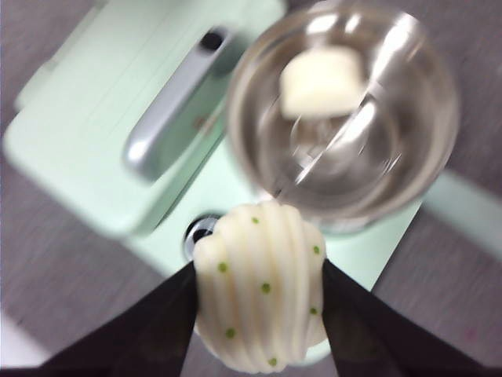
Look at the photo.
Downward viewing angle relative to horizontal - 76 deg
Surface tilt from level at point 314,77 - 15 deg
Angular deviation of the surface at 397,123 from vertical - 28 deg
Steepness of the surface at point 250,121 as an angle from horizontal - 70 deg
